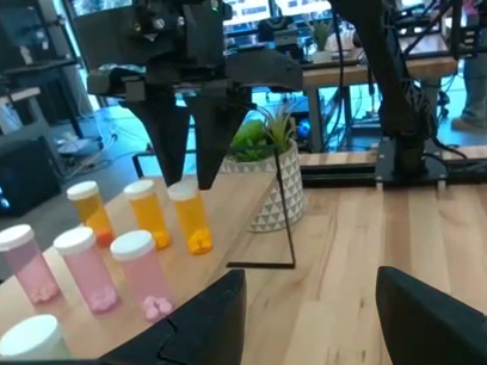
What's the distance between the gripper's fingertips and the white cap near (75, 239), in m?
I'd put it at 0.214 meters.
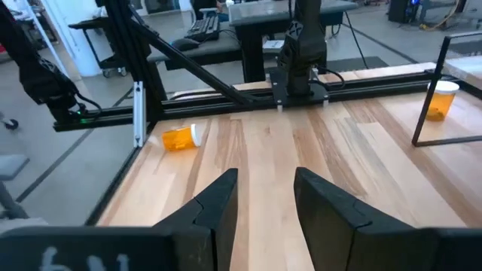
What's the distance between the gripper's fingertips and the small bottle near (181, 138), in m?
I'd put it at 0.402 meters.
